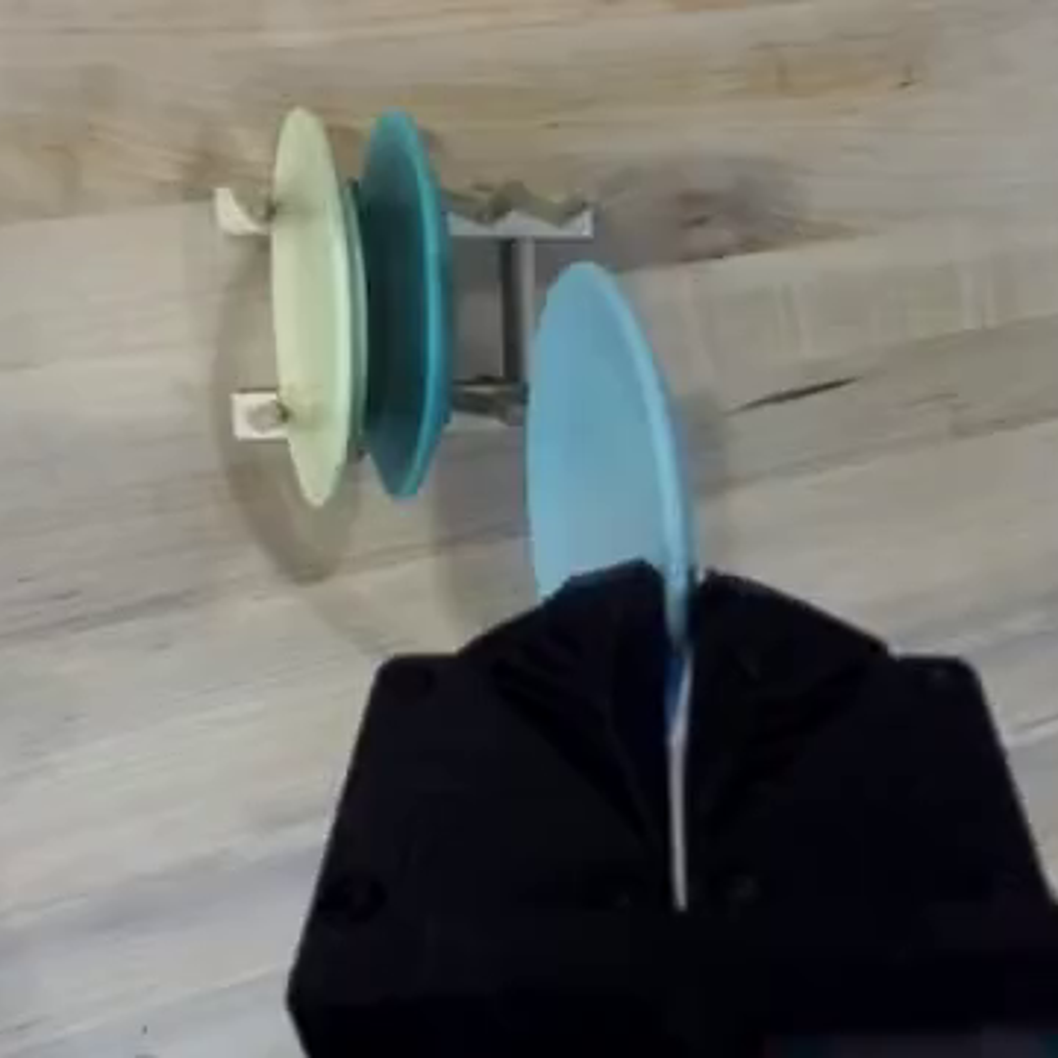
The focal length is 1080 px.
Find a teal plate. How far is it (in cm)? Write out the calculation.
Position in the image: (409, 298)
Opposite edges: (398, 113), (412, 494)
Apparent size = sqrt((412 - 398)^2 + (494 - 113)^2) = 381 px
Physical size ≈ 10.5 cm
Distance = focal length * physical size / apparent size = 1080 * 10.5 / 381 = 29.8 cm
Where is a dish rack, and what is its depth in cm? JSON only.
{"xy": [501, 298], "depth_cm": 39.5}
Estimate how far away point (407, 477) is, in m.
0.303
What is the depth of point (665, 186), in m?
0.408
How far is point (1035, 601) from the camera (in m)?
0.484
